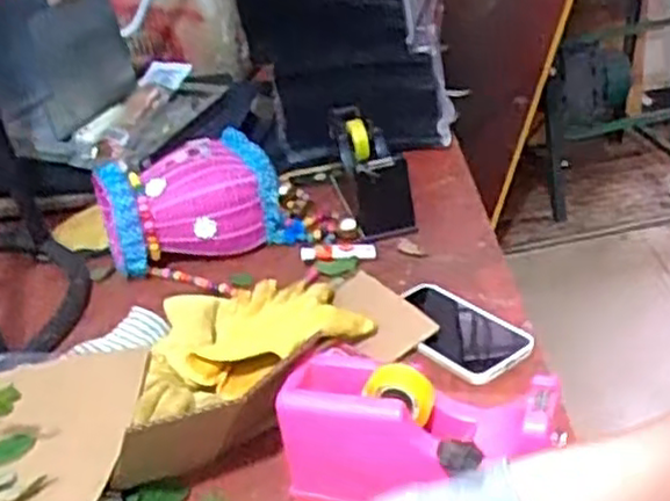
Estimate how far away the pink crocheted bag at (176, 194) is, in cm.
95.9
